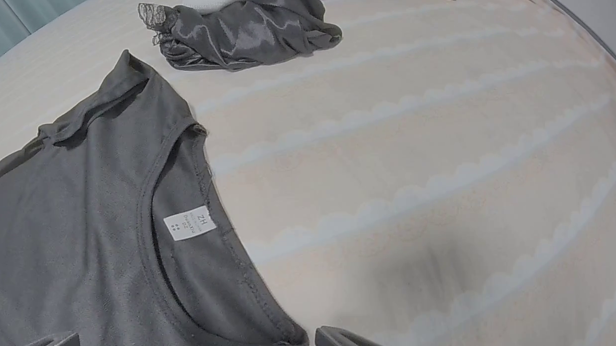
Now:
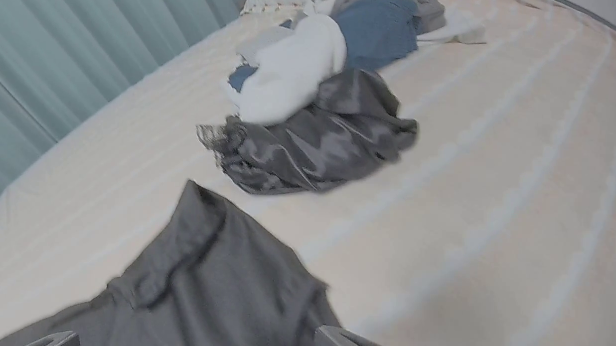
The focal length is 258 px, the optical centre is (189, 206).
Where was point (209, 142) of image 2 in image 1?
[150, 21]
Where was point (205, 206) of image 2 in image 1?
[130, 69]
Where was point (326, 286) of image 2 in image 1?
[204, 131]
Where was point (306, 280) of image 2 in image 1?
[186, 118]
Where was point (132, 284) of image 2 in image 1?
[57, 127]
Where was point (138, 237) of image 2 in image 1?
[77, 100]
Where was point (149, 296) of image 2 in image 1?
[67, 135]
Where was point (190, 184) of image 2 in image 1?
[125, 53]
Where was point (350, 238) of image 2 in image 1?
[240, 102]
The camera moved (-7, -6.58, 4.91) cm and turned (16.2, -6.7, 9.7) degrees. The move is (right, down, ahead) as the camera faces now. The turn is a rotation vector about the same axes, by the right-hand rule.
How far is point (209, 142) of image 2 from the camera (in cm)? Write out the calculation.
Match in image 1: (150, 21)
Lens distortion: too large to triangulate
Estimated depth ≈ 29.8 cm
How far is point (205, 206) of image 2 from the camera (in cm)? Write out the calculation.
Match in image 1: (130, 69)
Lens distortion: too large to triangulate
Estimated depth ≈ 27.0 cm
